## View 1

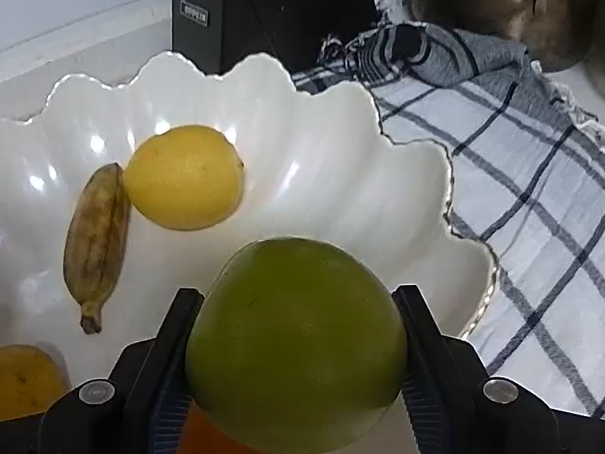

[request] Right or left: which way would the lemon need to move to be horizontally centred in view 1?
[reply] right
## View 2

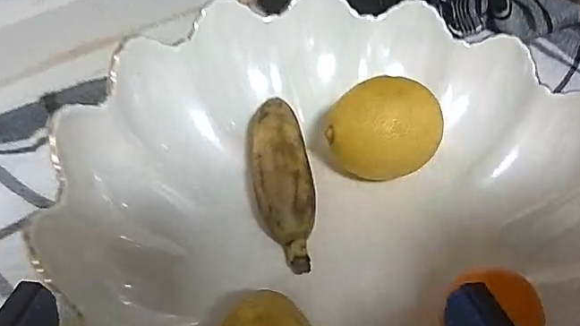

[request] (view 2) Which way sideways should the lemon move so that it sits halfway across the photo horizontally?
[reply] left
